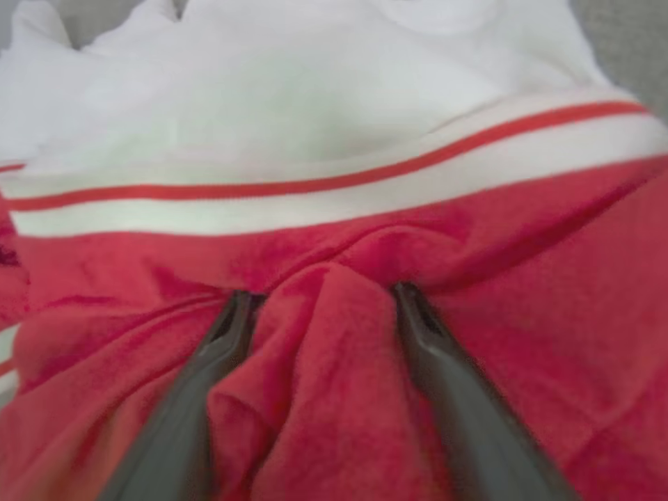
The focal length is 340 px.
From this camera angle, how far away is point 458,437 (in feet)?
0.224

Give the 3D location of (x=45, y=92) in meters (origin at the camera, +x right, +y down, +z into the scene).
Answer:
(-0.118, -0.064, 0.131)

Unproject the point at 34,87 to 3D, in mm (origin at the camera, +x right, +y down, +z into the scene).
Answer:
(-124, -68, 133)

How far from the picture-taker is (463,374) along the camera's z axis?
73 millimetres

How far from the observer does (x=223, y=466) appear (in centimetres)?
7.0

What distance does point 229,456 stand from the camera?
0.231 ft

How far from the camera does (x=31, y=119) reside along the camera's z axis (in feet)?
0.427

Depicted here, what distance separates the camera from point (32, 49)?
13.7 cm

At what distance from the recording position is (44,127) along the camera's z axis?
129 millimetres

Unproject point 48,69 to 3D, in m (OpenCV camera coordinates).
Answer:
(-0.119, -0.076, 0.134)

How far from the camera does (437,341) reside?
3.21 inches

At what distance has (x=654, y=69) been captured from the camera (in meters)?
0.129
